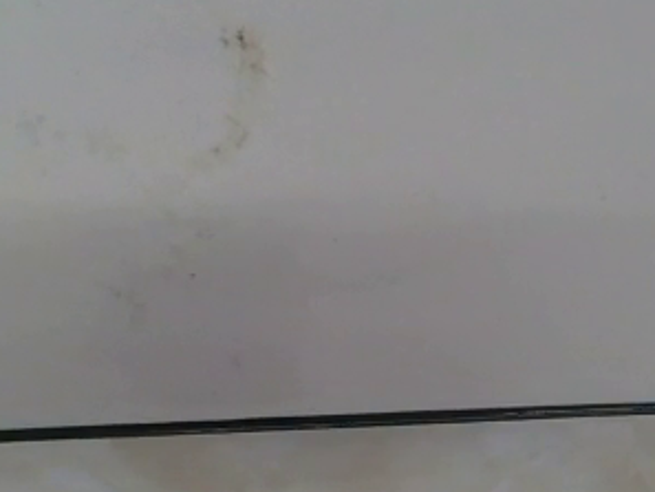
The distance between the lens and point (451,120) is 21.0 centimeters.
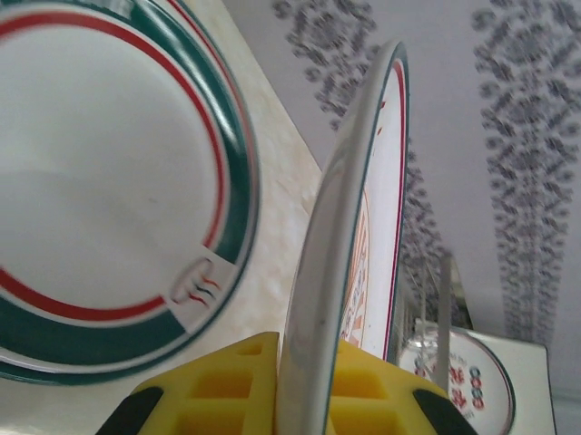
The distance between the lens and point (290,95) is 33.6 centimeters.
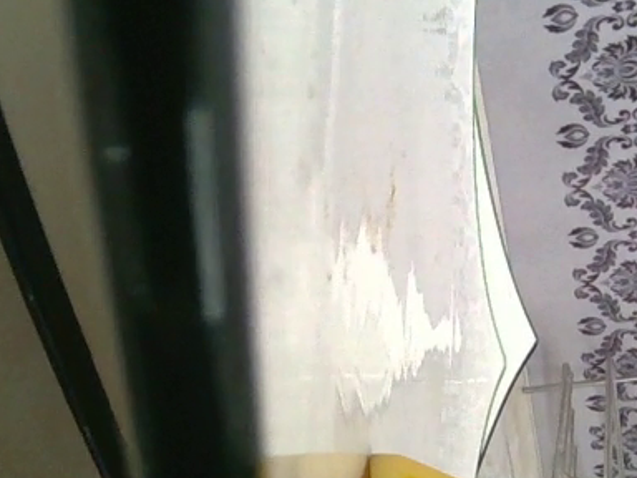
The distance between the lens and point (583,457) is 43.5 centimeters.
